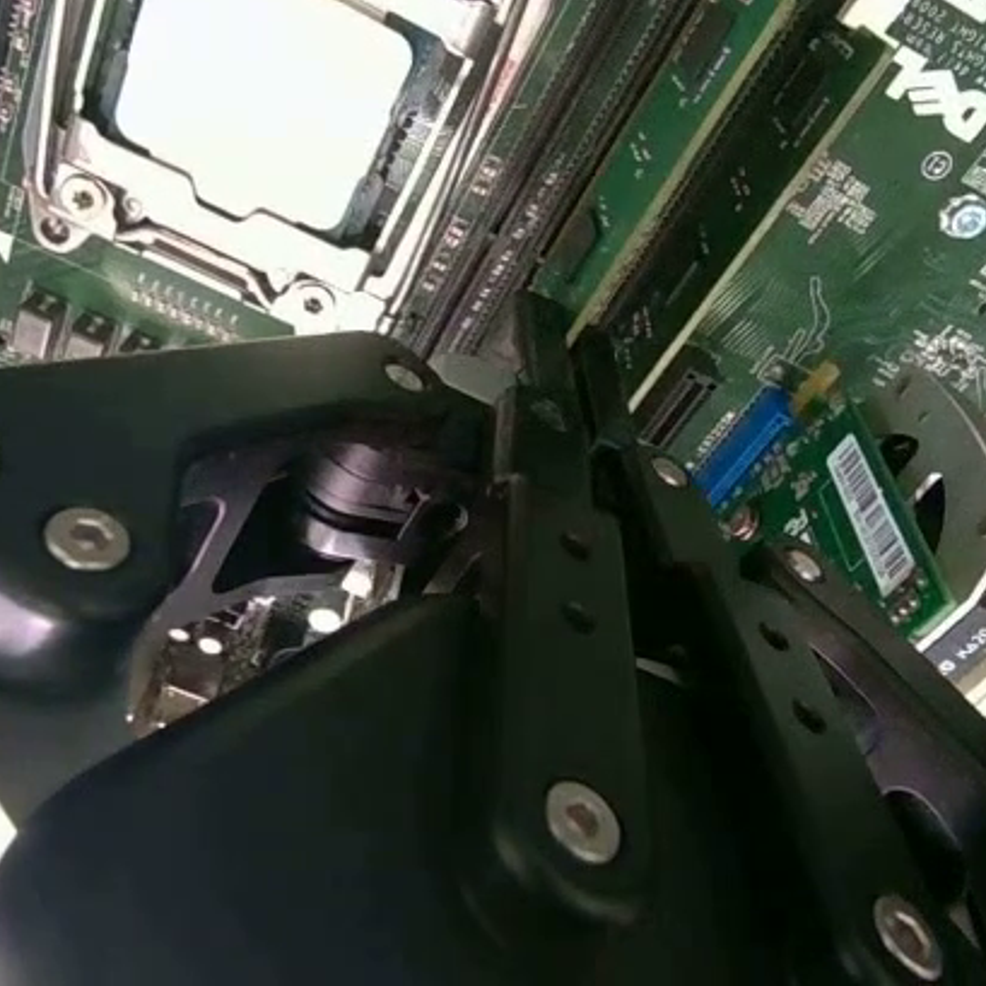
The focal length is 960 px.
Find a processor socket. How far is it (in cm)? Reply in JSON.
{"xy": [278, 68], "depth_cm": 15.9}
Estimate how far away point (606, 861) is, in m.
0.063
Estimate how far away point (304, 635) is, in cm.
24.0
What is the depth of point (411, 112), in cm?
16.4
